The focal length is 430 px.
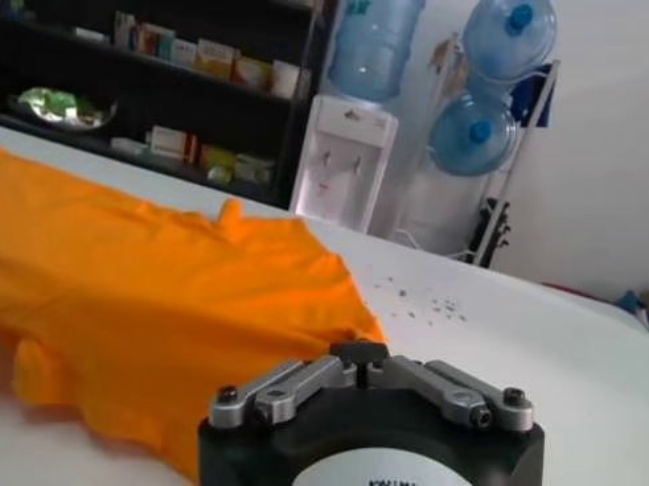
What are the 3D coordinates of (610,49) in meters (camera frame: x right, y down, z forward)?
(1.074, -0.728, 1.589)

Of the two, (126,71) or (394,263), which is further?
(126,71)

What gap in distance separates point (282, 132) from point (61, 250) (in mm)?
1542

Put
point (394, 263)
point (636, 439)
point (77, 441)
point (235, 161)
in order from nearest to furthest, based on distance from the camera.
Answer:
point (77, 441), point (636, 439), point (394, 263), point (235, 161)

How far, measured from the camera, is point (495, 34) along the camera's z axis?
126.7cm

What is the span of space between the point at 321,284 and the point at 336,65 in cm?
127.0

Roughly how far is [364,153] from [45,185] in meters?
1.13

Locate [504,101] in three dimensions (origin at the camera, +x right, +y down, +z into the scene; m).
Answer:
(0.623, -0.491, 1.478)

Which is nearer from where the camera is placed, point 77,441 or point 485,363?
point 77,441

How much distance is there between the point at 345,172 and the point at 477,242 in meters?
0.68

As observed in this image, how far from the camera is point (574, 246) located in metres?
1.89

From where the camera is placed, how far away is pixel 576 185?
1796mm

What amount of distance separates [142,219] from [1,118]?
66.95 inches

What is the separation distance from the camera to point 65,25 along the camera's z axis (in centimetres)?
187.4

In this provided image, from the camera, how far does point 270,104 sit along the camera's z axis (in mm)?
1824

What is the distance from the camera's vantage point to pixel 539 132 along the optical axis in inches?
68.58

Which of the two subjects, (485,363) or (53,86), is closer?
(485,363)

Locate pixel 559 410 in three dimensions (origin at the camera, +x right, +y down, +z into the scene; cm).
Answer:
(20.0, 14.2, 36.0)

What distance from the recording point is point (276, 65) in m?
1.63

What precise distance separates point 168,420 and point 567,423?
308 millimetres

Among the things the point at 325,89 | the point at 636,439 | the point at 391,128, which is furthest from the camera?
the point at 325,89

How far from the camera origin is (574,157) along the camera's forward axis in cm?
175.7

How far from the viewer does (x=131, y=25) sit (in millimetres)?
1772
